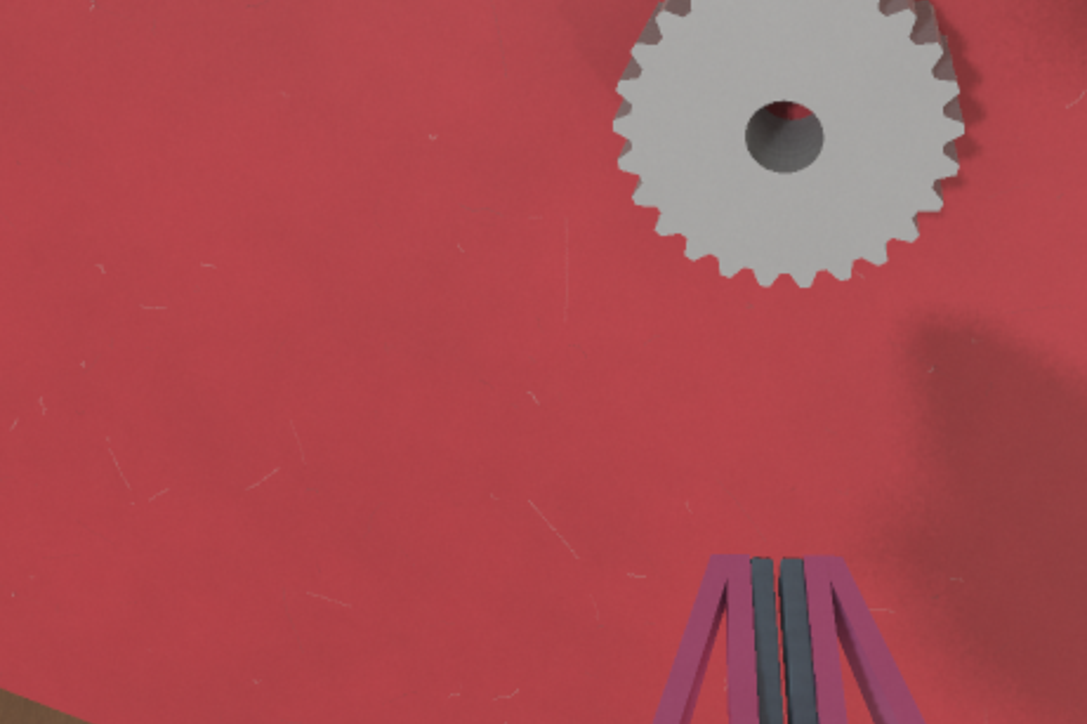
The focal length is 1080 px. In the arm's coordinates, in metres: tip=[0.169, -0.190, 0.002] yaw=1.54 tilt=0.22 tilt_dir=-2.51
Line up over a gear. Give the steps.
Gear: at (781, 163)
Going straight down, the gripper lands at: (803, 240)
Offset right in the image: about -0.004 m
Offset up in the image: about 0.012 m
Image right, in the arm's axes = (cos(yaw), sin(yaw)) = (cos(1.54), sin(1.54)) = (0.031, 1.000)
Image up, in the arm's axes = (-sin(yaw), cos(yaw)) = (-1.000, 0.031)
Move = offset right * image right + offset up * image up = -0.004 * (0.031, 1.000) + 0.012 * (-1.000, 0.031) = (-0.012, -0.004) m
Goal = tip + move = (0.169, -0.190) + (-0.012, -0.004) = (0.157, -0.194) m
Length of the move = sqrt((-0.012)^2 + (-0.004)^2) = 0.013 m
Lined up already (within 0.02 m)? 0.013 < 0.02, so yes
